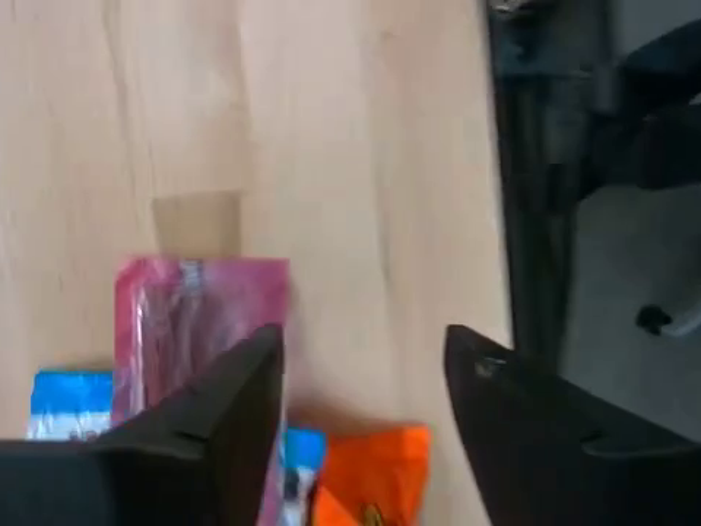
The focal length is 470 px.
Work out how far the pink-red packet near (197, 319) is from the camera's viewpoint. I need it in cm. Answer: 16.7 cm from the camera.
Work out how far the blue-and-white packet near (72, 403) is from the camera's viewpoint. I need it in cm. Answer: I'd estimate 15.3 cm.
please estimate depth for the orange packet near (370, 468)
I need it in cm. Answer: Looks like 17.2 cm.
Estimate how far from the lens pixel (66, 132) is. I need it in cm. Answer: Its depth is about 15.6 cm.
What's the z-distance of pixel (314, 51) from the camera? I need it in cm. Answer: Close to 17.2 cm.
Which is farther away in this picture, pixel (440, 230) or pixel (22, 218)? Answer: It would be pixel (440, 230).
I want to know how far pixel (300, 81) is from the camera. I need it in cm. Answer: Close to 17.2 cm.
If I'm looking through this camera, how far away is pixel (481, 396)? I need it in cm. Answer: Estimated at 8.7 cm.
